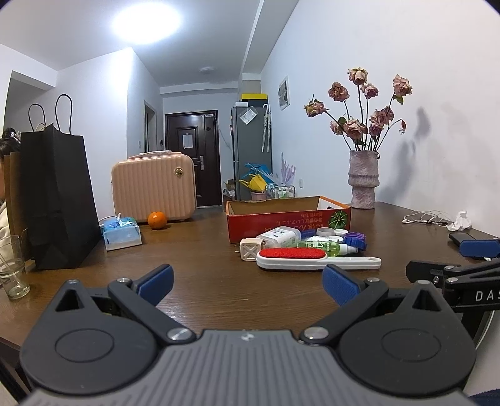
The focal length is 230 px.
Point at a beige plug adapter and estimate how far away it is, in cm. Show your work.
Position in the image: (250, 250)
Endpoints: (250, 261), (251, 238)
Span in the image = sqrt((251 - 250)^2 + (261 - 238)^2) = 23 px
Physical span ≈ 4.7 cm
Distance from the camera = focal length * physical span / span in the image = 230 * 4.7 / 23 = 47.0 cm
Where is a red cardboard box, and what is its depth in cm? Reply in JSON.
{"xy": [287, 222], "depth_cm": 57.2}
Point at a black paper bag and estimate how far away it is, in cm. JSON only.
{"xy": [59, 200], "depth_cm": 38.1}
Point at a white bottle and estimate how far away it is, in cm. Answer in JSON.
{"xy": [280, 237], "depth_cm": 47.5}
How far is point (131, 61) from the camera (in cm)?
246.9
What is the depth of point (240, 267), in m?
0.438
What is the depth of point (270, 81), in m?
3.066
